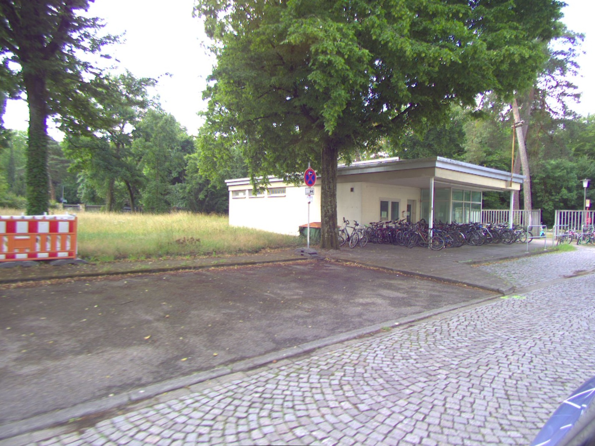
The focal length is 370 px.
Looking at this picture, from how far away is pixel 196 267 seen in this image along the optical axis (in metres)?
9.25

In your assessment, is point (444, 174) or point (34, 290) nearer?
point (34, 290)

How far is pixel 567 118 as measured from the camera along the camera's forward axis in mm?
37845

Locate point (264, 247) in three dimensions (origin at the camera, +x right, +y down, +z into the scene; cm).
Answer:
(-121, 87, 1344)

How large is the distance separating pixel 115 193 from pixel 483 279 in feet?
190

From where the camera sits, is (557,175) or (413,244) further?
(557,175)

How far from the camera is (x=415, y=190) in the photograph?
22071 mm

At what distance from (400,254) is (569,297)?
572cm

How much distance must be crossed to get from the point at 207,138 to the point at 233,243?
571 cm

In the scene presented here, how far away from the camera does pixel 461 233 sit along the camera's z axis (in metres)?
18.5

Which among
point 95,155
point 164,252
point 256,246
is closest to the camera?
point 164,252

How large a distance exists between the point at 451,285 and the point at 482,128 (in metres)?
30.9

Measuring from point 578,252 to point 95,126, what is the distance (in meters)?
20.7

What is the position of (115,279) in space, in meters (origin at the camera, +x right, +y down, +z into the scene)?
(-3.74, 1.12, 7.44)

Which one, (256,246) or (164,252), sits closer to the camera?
(164,252)

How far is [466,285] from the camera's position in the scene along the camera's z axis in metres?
8.72

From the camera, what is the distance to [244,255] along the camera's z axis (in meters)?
11.6

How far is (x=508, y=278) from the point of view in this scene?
10.4 metres

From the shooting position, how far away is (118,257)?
954cm

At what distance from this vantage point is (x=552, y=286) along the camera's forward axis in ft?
30.6

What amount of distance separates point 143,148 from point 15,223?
40.0 metres

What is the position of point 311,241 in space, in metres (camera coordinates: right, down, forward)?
(0.59, 0.75, 15.69)

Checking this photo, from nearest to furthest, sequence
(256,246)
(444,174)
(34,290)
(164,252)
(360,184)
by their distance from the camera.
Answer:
1. (34,290)
2. (164,252)
3. (256,246)
4. (444,174)
5. (360,184)
